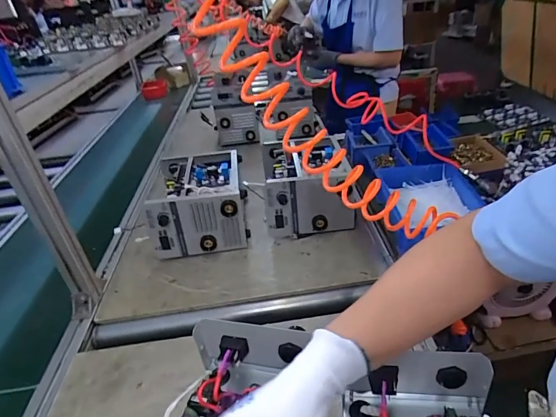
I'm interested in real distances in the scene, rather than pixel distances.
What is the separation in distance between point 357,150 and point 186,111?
1.275 metres

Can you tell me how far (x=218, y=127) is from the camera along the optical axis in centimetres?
151.2

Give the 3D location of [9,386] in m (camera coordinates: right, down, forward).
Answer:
(-0.478, 0.318, 0.712)

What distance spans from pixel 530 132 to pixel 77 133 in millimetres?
1925

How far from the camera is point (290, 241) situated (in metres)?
0.956

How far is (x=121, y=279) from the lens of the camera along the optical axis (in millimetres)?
907

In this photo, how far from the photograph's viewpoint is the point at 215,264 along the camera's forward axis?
2.979ft

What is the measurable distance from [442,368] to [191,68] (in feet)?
8.684

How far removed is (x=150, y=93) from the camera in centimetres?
239.1

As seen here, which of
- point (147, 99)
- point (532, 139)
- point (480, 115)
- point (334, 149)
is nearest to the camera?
point (334, 149)

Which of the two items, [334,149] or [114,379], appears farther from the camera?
[334,149]

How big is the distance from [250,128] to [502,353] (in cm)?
114.3

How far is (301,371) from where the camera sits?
300 mm

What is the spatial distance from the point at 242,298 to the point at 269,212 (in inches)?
8.65

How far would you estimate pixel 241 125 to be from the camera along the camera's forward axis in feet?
4.897

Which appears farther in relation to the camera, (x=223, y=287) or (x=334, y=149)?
(x=334, y=149)

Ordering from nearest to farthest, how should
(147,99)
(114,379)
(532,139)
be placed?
(114,379) → (532,139) → (147,99)

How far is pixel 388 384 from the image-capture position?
37.8 centimetres

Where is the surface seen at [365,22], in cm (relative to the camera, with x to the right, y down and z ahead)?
(38.1, -79.7, 166.2)

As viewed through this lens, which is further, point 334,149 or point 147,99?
point 147,99

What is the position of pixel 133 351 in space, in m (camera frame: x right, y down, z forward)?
(-0.260, 0.260, 0.708)

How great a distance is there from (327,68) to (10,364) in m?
1.466

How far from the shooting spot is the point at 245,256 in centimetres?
92.8
